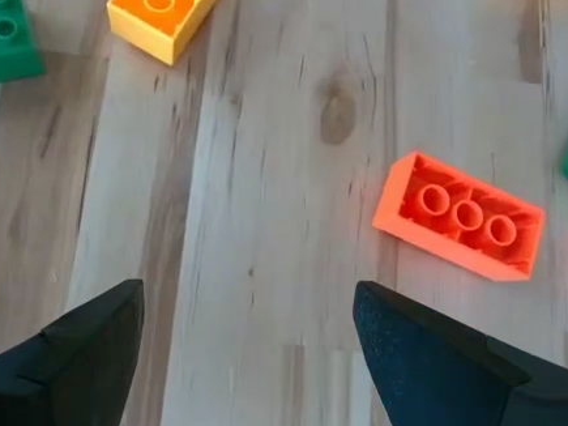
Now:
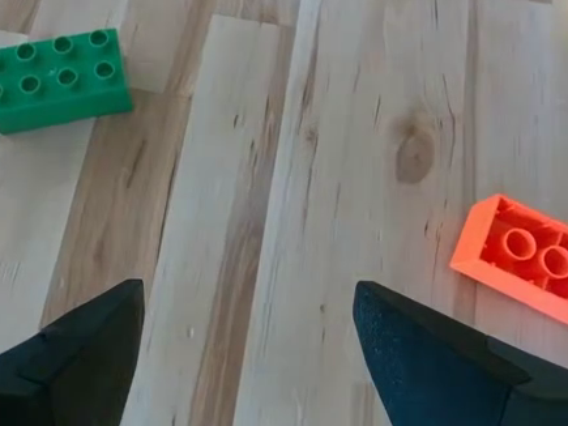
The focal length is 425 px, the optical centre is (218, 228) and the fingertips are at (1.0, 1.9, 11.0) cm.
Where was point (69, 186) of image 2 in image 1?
out of view
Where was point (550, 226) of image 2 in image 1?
[461, 181]
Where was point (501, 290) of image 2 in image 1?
[419, 245]
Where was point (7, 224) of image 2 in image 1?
out of view
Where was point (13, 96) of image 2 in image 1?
out of view
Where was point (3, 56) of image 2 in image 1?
out of view
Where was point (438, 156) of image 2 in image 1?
[360, 116]
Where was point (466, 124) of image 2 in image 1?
[387, 84]
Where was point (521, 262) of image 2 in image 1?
[436, 216]
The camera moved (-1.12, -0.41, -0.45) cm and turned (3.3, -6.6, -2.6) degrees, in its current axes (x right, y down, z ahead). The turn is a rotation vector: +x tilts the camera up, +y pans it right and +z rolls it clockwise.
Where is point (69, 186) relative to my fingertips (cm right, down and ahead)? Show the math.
Same point in image 1: out of view, so can't triangulate
Depth by eye ≈ 19.3 cm
Right of the camera = (x - centre x) · depth / focal length = (69 - 218) · 19.3 / 425 = -6.8 cm
Down from the camera = (y - centre y) · depth / focal length = (186 - 228) · 19.3 / 425 = -1.9 cm
Offset = (right, down, depth) - fingertips = (-6.8, -1.9, 19.3) - (1.0, 1.9, 11.0) = (-7.8, -3.8, 8.3) cm
Between the fingers? no
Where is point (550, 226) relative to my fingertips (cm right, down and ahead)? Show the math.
Same point in image 1: (461, 181)
Lens distortion: small, but the parallax is too slight for a reliable depth
Depth by eye ≈ 17.2 cm
Right of the camera ≈ 13.6 cm
Down from the camera ≈ -0.1 cm
Offset = (right, down, depth) - fingertips = (13.6, -0.1, 17.2) - (1.0, 1.9, 11.0) = (12.6, -2.0, 6.2) cm
Between the fingers? no
